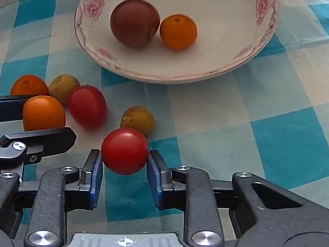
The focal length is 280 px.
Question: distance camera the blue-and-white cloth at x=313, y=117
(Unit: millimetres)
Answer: Roughly 175 mm from the viewpoint.

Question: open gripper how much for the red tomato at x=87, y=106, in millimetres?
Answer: I'd estimate 29 mm.

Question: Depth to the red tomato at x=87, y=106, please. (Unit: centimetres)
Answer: I'd say 20.4 cm.

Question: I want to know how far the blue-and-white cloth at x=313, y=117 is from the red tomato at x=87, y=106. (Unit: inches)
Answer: approx 6.8 in

